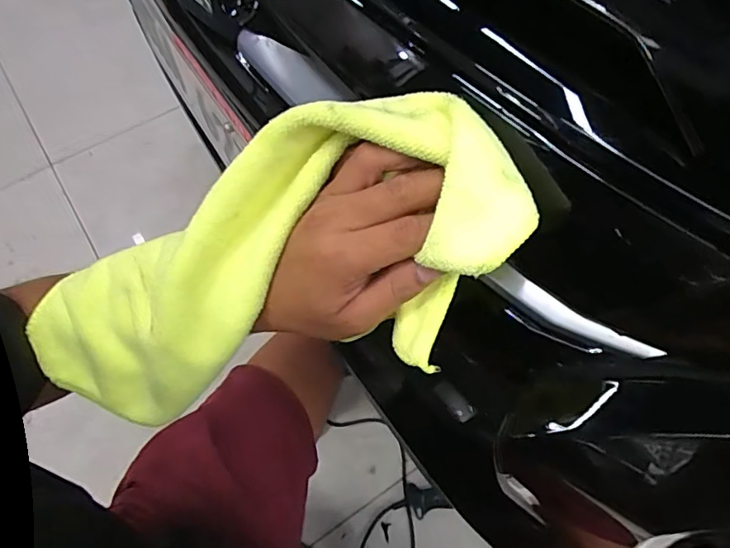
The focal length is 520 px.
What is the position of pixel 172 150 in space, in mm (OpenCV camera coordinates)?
(-587, -376, 1580)

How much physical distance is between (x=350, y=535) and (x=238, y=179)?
3.065ft

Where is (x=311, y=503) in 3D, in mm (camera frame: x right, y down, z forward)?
(-108, 466, 1055)

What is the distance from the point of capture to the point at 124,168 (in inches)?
63.08

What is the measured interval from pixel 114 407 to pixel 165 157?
1378 mm

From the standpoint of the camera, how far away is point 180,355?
0.32 meters

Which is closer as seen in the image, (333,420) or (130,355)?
(130,355)

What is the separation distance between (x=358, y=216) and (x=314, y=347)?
45.4 cm

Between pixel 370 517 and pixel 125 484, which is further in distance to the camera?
pixel 370 517

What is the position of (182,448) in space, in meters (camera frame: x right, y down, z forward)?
(-0.208, 0.199, 0.591)

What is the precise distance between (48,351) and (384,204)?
0.906 feet

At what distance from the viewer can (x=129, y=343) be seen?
1.170 ft

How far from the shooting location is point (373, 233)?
26.6 centimetres

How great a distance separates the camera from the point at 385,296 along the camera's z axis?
0.913ft

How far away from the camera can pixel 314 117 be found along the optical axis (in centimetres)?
26.7

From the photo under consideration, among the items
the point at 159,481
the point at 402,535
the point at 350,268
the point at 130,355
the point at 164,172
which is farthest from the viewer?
the point at 164,172

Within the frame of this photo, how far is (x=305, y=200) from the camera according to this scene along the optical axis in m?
0.29

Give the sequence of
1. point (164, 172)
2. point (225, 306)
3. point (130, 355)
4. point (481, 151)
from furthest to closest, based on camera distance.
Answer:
point (164, 172) > point (130, 355) > point (225, 306) > point (481, 151)

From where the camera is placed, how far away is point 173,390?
0.34 m

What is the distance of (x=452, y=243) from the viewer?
0.796 ft

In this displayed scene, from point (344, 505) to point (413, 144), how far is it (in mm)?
962

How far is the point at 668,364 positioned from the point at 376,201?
16.6 cm
